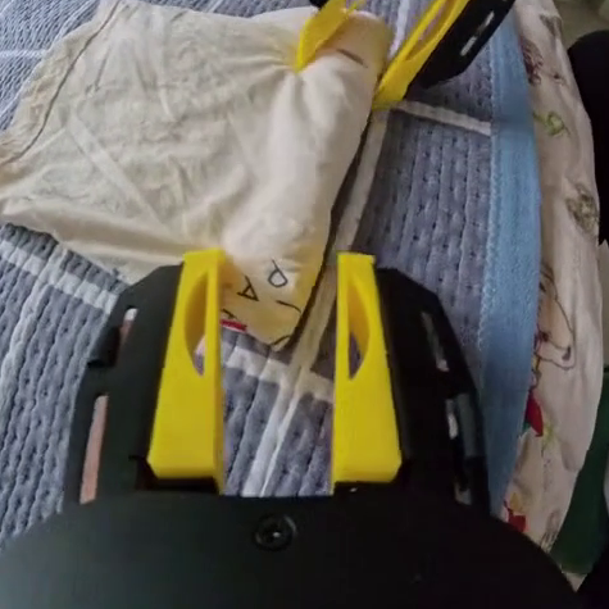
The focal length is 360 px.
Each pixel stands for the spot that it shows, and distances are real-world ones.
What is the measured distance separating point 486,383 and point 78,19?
1.525 feet

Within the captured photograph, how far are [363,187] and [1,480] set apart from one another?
0.285 m

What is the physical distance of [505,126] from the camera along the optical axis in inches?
8.18

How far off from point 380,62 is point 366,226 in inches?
3.94

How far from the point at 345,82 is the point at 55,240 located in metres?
0.204

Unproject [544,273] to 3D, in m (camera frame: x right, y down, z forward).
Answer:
(0.150, -0.015, 0.197)

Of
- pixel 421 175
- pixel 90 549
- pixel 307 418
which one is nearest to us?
pixel 90 549

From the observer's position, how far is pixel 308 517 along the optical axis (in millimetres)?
54

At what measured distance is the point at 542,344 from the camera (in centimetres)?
18.8

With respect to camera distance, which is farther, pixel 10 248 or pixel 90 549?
pixel 10 248

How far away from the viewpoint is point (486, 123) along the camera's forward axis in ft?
0.680

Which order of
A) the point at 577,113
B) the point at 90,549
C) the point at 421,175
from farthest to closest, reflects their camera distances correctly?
1. the point at 577,113
2. the point at 421,175
3. the point at 90,549

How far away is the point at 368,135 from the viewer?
0.662 feet

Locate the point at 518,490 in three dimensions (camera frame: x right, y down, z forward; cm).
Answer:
(12.0, 10.7, 16.9)

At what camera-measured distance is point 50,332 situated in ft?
0.592

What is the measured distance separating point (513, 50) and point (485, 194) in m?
0.166

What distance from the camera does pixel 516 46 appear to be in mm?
230

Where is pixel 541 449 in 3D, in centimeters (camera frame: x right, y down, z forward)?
(13.7, 8.7, 17.7)

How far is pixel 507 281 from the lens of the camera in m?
0.181

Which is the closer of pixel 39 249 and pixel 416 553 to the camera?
pixel 416 553

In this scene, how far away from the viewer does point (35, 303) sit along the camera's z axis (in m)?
0.185

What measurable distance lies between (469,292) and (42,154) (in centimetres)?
28.8
